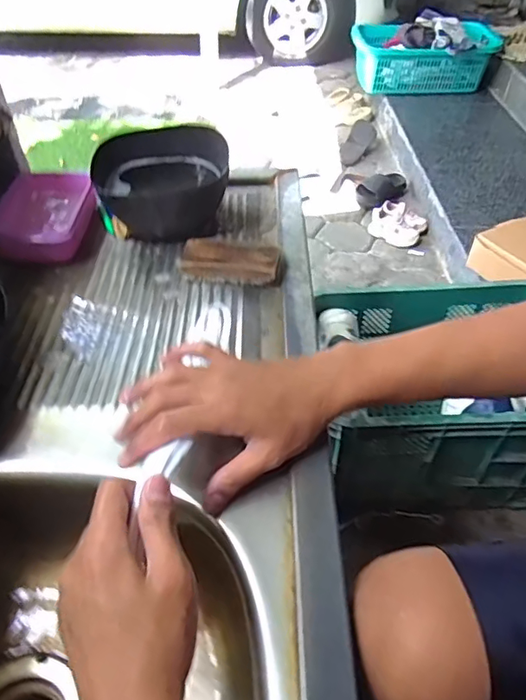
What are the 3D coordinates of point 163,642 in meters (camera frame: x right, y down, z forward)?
(-0.051, 0.150, 0.263)

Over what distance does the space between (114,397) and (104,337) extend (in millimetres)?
79

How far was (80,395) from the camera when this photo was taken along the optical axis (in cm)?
44.7

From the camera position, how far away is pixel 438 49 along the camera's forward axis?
2317mm

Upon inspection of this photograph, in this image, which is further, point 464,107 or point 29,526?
point 464,107

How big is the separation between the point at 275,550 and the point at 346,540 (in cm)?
70.0

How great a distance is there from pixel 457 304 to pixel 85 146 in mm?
1900

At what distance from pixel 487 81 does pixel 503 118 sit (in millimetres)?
327

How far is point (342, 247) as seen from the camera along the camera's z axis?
1.850 meters

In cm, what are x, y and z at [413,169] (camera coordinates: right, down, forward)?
(58.4, -70.7, 203.4)

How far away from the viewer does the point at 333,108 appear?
2669 millimetres

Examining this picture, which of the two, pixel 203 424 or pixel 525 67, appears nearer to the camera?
pixel 203 424

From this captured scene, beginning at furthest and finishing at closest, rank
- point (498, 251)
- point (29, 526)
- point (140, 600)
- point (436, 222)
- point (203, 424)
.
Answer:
1. point (436, 222)
2. point (498, 251)
3. point (29, 526)
4. point (203, 424)
5. point (140, 600)

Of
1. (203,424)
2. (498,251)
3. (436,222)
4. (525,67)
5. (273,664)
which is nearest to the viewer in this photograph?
(273,664)

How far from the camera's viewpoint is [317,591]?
0.344 metres

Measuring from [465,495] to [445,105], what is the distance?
78.68 inches

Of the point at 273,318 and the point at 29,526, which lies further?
the point at 273,318

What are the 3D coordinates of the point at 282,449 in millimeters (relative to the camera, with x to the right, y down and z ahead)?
(14, 73, 380)

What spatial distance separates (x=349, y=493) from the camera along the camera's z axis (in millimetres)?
1040

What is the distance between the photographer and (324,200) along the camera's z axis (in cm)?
220.4

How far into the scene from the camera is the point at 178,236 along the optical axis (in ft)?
1.983

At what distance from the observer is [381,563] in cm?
34.8

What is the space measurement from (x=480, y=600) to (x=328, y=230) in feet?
5.546
